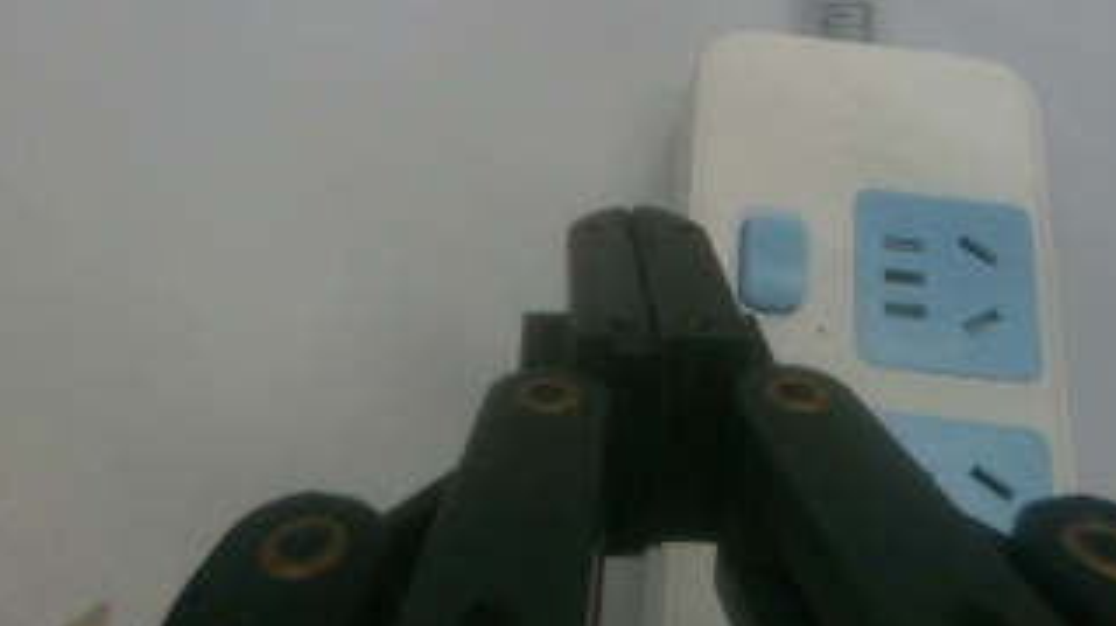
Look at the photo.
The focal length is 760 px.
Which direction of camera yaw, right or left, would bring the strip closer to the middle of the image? Right.
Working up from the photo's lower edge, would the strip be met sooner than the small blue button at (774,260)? No.
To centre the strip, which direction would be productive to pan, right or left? Right.
